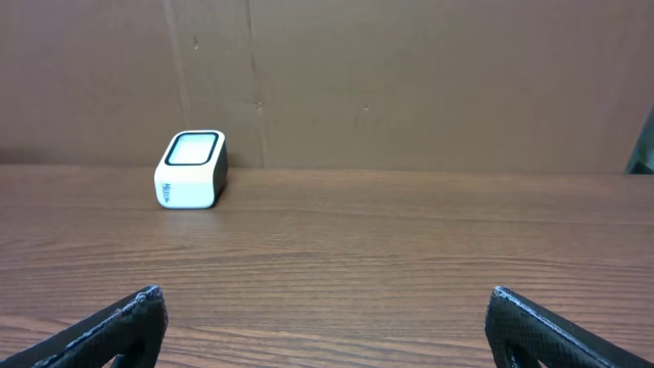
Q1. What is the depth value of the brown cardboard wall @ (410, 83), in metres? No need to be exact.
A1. Approximately 0.57 metres.

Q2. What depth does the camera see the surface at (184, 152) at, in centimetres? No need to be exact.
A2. Somewhere near 53 centimetres.

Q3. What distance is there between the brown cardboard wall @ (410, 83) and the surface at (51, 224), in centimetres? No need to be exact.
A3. Somewhere around 60 centimetres.

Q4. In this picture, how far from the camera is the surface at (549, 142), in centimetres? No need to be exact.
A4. 59 centimetres or so.

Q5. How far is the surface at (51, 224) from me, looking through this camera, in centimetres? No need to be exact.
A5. Around 48 centimetres.

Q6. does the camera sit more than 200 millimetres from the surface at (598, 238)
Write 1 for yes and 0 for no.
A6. 1

